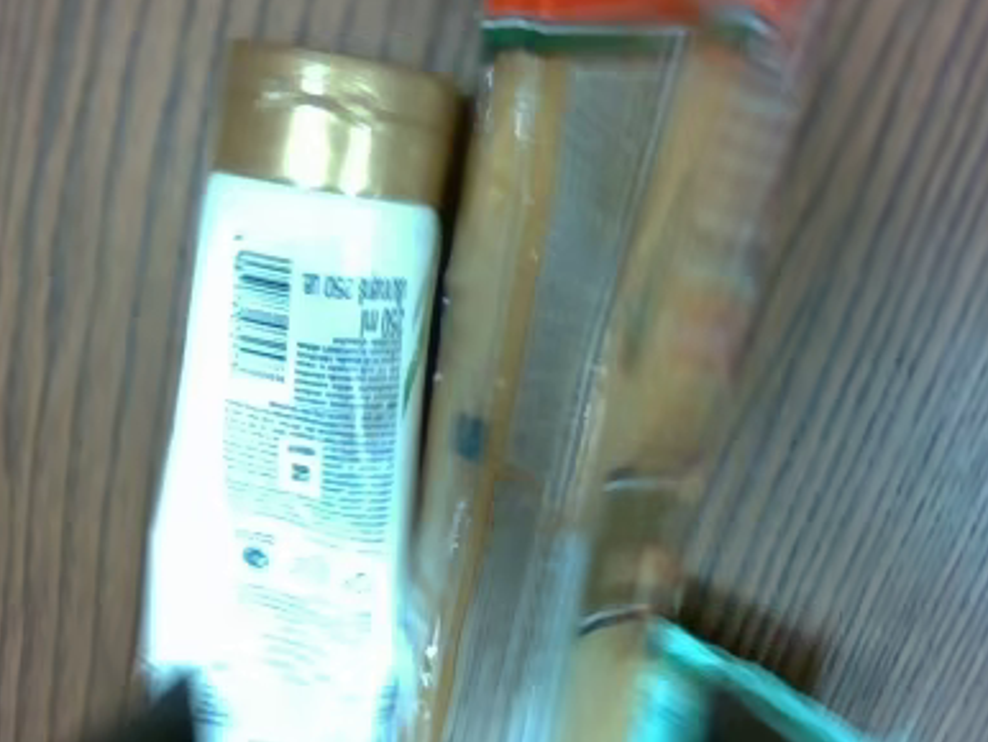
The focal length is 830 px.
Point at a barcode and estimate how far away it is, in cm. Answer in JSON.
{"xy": [262, 269], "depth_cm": 16.2}
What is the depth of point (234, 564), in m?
0.172
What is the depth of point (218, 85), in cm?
20.0
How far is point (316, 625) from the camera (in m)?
0.175
